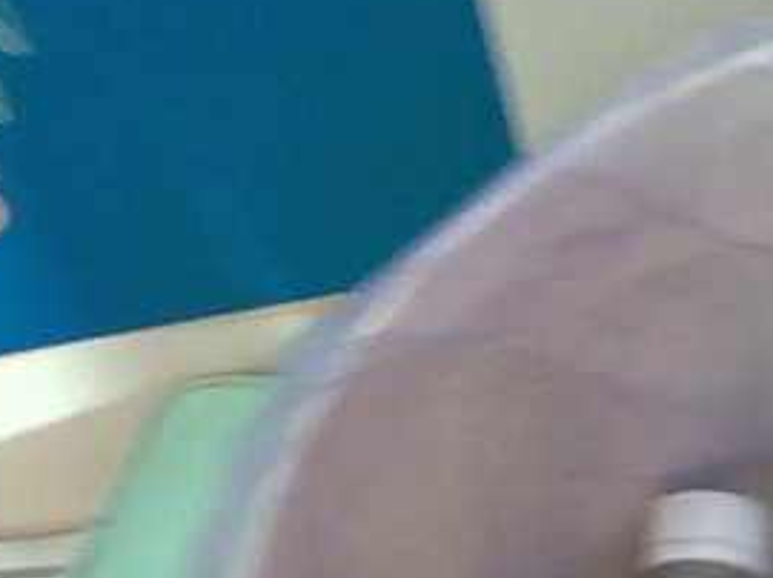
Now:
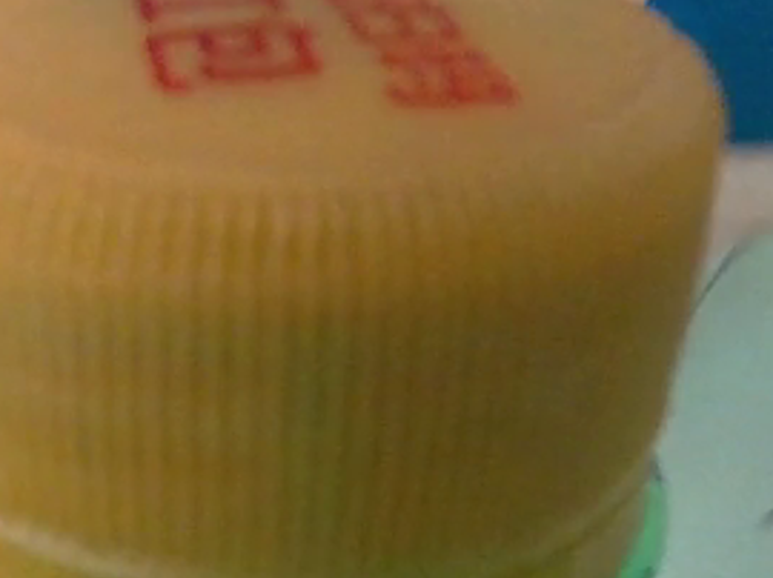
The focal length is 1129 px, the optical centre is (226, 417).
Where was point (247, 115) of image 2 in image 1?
out of view
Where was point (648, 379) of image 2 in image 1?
moved
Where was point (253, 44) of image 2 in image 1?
out of view
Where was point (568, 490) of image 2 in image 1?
out of view
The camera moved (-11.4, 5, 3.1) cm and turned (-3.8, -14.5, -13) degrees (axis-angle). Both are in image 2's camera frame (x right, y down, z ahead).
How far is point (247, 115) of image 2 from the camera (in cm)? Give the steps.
Match in image 1: out of view, so can't triangulate
Estimated depth ≈ 5.9 cm
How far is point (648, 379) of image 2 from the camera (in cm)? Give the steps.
Match in image 1: it moved, so can't triangulate
Estimated depth ≈ 6.4 cm
